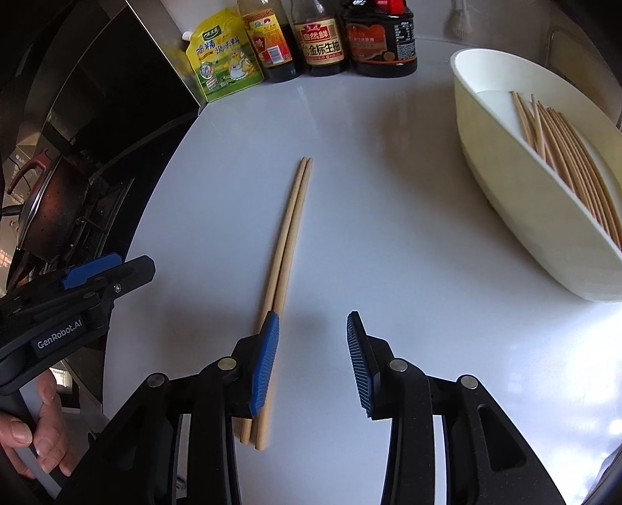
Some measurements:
I need to know: is the point at (226, 126) over 400 mm from the camera? Answer yes or no. Answer: No
Is the point at (469, 229) at less than 100 mm from the camera? Answer yes or no. Answer: No
In terms of depth, which comes first from the camera: the point at (266, 277) or the point at (470, 305)? Answer: point at (470, 305)
distance camera the point at (109, 279)
Give it in mm. Number only. Answer: 103
Does the point at (282, 404) fall at a range of less than 240 mm from the camera? Answer yes or no. Answer: Yes
Next, the distance between the point at (109, 279) and the point at (282, 404). Give it in mm. Number only. Answer: 134
Distance, the point at (226, 126) to the point at (469, 229)? Give it in mm. Number only. Answer: 326
What's the as-the-crow-flies distance from the point at (470, 305) to the point at (473, 248)? Give it in mm. Number only. Answer: 41
